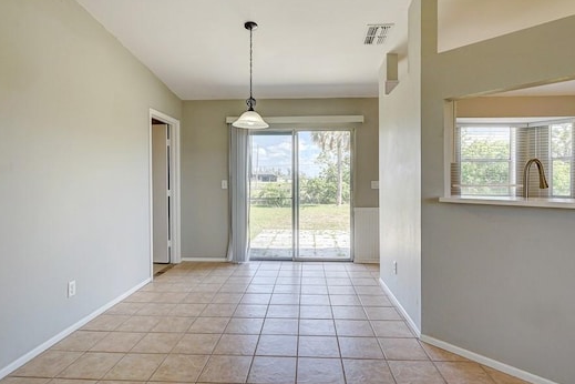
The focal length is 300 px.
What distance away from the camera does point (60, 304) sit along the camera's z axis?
99.2 inches

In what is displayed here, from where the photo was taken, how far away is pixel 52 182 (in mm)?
2399

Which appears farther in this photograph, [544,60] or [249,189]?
[249,189]

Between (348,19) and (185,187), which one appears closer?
(348,19)

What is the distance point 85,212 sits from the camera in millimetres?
2782

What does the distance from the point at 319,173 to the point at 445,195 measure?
2.50 metres

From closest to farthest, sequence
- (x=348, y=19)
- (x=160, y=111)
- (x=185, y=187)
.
(x=348, y=19) < (x=160, y=111) < (x=185, y=187)

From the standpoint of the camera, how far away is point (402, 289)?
289 cm

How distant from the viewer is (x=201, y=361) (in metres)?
2.21

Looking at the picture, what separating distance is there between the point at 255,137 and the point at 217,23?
201cm

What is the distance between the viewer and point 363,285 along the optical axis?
3.69 meters

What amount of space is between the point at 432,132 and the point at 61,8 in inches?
122

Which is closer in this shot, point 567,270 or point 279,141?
point 567,270

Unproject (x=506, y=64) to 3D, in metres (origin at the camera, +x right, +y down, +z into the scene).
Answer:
(1.44, -0.84, 1.94)

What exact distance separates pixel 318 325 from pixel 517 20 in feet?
10.9

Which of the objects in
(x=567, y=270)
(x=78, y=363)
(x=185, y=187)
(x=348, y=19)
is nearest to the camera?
(x=567, y=270)

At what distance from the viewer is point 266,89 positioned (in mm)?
4375

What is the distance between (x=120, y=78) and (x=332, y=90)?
2730mm

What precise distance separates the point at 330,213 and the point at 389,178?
4.93 feet

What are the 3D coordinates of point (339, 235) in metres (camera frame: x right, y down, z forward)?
(0.81, 0.67, 4.74)

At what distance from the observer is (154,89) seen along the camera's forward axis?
3916 mm

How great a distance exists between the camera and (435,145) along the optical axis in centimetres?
229

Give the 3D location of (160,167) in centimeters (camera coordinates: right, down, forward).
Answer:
(-190, -38, 456)
